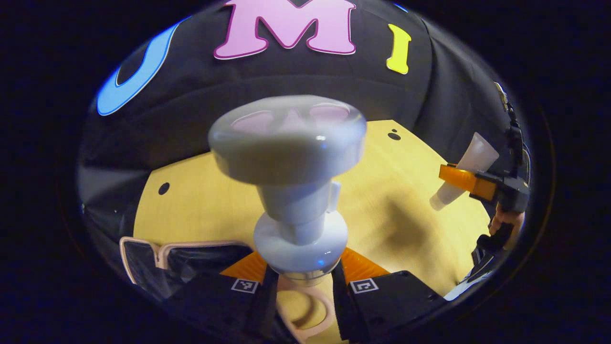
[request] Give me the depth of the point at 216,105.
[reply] About 29.0 cm
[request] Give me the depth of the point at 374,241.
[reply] About 26.2 cm
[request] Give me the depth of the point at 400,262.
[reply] About 22.2 cm
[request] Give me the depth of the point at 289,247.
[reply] About 7.1 cm
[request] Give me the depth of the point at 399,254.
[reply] About 23.6 cm
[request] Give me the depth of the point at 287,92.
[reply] About 33.4 cm
